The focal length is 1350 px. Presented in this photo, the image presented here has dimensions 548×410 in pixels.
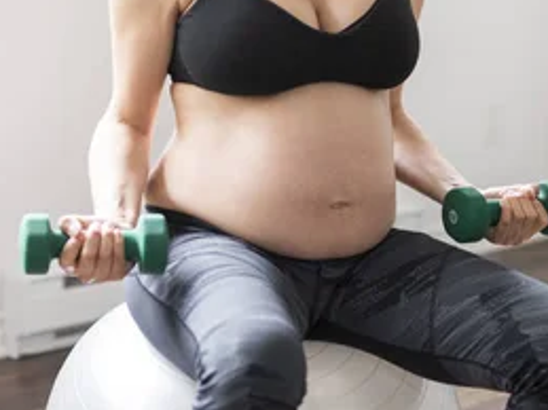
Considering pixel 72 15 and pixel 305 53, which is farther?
pixel 72 15

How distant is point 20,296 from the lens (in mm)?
2360

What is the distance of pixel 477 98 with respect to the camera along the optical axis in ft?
10.2

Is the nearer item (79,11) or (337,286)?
(337,286)

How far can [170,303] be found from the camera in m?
1.40

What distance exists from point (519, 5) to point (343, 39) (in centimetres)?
172

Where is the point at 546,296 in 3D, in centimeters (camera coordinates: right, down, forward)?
(29, 10, 144)

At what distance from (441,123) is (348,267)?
5.12ft

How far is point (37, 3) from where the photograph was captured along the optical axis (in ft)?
7.58

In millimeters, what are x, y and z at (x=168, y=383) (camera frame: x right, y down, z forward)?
(-110, 187, 1404)

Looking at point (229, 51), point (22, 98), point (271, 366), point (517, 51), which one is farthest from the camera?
point (517, 51)

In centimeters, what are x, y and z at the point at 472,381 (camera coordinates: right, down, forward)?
(21, 19, 143)

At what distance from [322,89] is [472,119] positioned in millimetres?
1653

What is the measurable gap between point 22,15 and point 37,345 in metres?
0.60

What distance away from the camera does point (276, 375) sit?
1.24 metres

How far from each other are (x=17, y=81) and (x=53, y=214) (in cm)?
26

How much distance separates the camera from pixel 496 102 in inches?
124

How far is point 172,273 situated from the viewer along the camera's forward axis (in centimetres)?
143

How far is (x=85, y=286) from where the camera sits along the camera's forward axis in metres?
2.44

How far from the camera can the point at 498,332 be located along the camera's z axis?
1.40 meters

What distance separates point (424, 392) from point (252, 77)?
39 cm

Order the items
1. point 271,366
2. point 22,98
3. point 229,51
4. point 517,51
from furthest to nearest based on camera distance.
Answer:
point 517,51 > point 22,98 > point 229,51 > point 271,366

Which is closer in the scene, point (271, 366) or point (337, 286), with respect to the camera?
point (271, 366)
